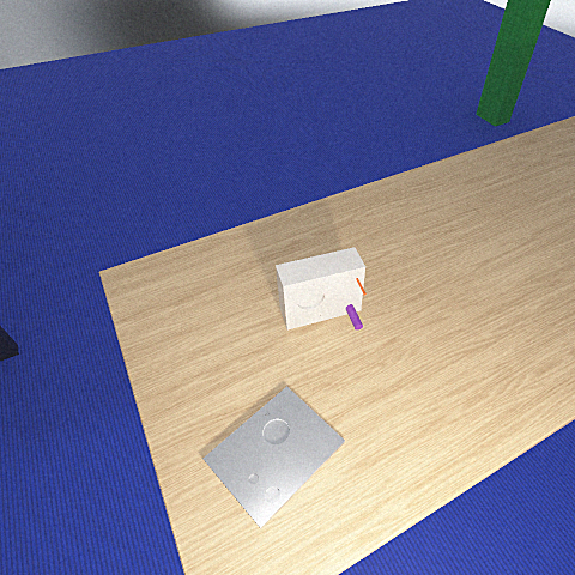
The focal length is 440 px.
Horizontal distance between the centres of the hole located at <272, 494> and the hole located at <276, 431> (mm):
101
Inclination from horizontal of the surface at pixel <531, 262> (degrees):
0
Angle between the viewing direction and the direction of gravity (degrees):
42
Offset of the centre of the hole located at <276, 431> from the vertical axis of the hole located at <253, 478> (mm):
83
